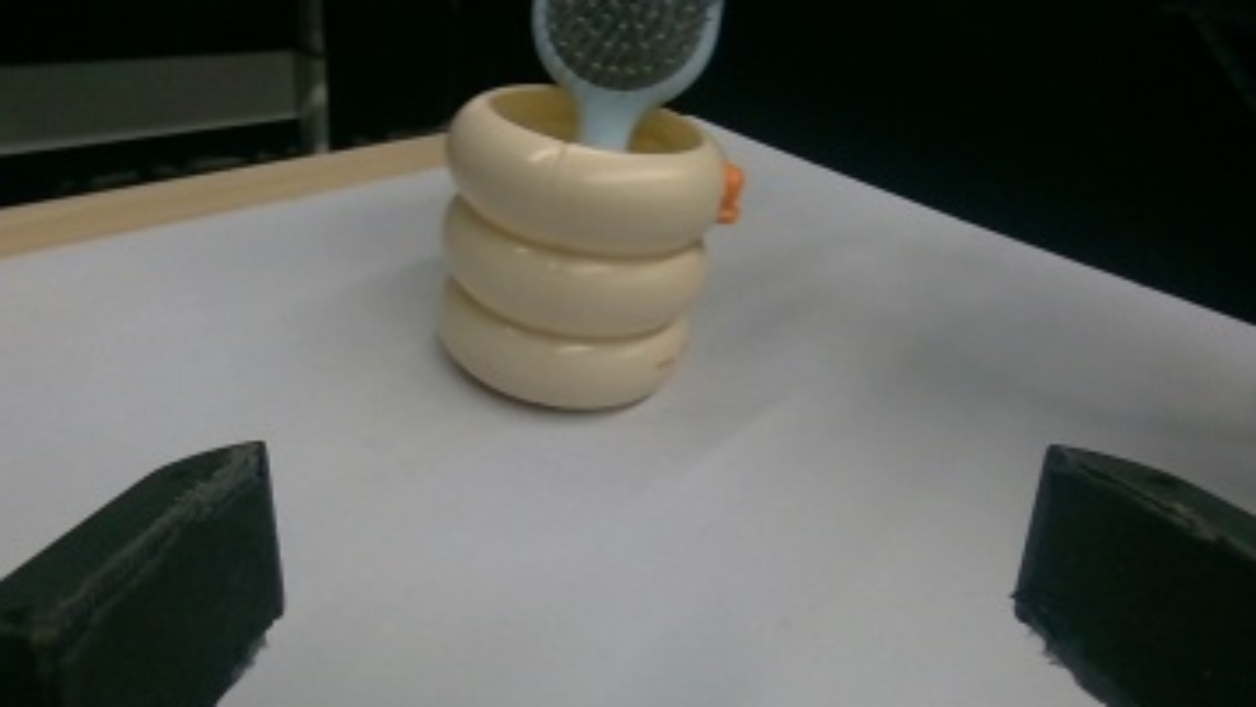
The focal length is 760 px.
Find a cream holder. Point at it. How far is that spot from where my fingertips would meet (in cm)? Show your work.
Where the fingertips would meet: pixel (645, 470), depth ≈ 11.4 cm
Cream holder: pixel (579, 222), depth ≈ 24.5 cm
Ahead = object depth - fingertip depth = 24.5 - 11.4 = 13.1 cm
Right of the fingertips ≈ -1.0 cm
Down from the fingertips ≈ -7.1 cm
Distance = √(ahead² + right² + down²) = √(13.1² + (-1.0)² + (-7.1)²) = 14.9 cm
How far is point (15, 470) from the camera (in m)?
0.229
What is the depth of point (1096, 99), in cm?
58.8
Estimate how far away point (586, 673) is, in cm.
20.7
